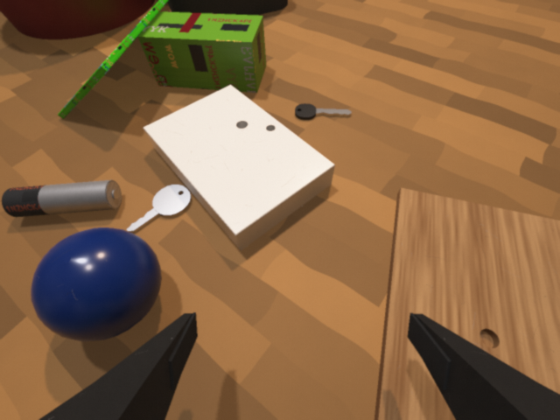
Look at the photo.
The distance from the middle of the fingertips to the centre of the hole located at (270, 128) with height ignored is 15cm.
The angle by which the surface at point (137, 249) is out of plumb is 28 deg.
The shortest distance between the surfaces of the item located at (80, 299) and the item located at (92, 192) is 4cm.
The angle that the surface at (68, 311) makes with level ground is 47 deg.
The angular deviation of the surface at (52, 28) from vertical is 7 deg.
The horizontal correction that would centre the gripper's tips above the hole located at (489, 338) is 10cm.
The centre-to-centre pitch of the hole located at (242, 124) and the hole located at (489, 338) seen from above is 21cm.
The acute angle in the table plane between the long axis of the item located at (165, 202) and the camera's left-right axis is 65 deg.
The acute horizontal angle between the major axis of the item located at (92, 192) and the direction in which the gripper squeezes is 5 deg.
